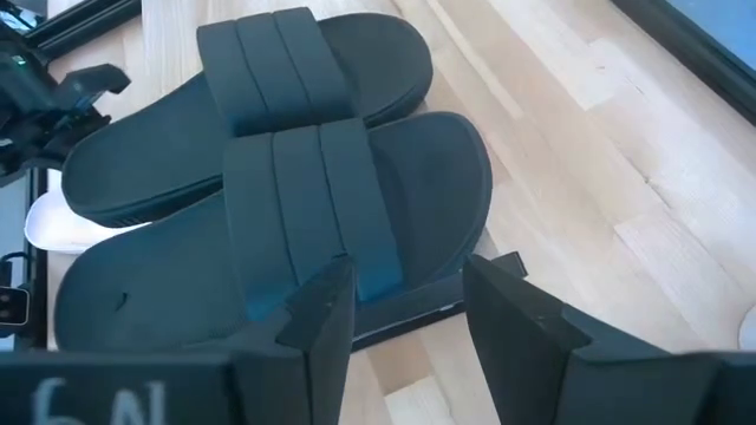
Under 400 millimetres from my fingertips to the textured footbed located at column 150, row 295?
yes
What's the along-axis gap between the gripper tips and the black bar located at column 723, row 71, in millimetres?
271 millimetres
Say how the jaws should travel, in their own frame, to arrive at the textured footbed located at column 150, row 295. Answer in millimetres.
133 millimetres to the left; 59 millimetres down; 81 millimetres forward
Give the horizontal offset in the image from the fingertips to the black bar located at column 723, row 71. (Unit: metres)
0.301 metres to the right
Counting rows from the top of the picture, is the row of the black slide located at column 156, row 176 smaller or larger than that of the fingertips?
smaller
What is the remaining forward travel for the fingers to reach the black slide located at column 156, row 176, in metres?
0.132 metres
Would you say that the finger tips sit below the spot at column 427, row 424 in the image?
no
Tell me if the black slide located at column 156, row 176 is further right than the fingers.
no
